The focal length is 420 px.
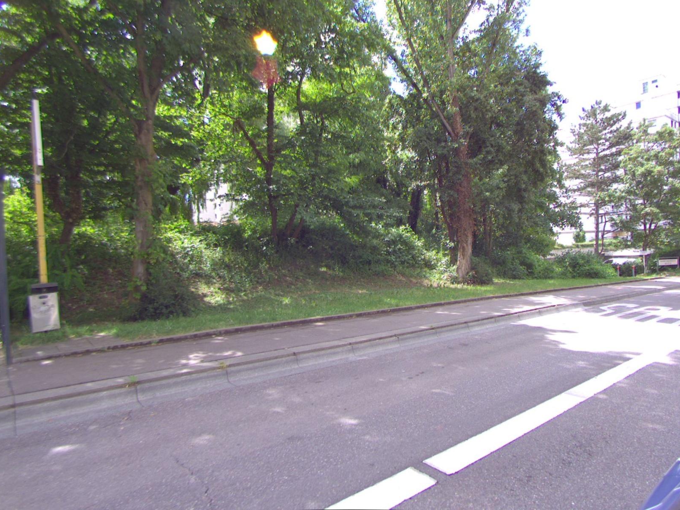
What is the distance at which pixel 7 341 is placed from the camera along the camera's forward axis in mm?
6367

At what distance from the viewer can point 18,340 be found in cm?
654

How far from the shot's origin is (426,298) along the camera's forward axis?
10.9 m

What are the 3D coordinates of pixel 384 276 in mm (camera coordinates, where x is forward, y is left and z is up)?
(16020, -1700, -794)

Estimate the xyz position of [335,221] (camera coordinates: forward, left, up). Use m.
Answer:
(20.33, 0.22, 1.55)

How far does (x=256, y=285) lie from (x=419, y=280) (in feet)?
21.4

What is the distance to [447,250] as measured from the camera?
65.5ft

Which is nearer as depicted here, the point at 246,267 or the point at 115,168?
the point at 115,168

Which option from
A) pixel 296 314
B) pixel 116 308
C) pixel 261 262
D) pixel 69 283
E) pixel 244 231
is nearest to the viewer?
pixel 296 314

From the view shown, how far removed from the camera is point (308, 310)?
9.13m

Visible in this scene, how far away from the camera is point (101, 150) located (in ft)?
34.3

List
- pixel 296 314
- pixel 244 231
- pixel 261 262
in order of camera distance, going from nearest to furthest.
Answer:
1. pixel 296 314
2. pixel 261 262
3. pixel 244 231

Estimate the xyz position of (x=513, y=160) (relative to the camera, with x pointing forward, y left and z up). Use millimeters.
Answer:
(16240, -6786, 3571)

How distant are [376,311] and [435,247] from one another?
12.3m

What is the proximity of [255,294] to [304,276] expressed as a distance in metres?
2.38

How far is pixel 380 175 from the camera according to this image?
30360 mm

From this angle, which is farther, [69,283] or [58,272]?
[58,272]

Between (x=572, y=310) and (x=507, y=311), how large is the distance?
8.43 ft

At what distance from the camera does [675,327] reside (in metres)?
8.09

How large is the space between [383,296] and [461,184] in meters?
7.22

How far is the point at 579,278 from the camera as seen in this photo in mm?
19422

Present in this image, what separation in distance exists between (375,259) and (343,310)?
8.23 meters

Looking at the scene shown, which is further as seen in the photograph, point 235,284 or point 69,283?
point 235,284
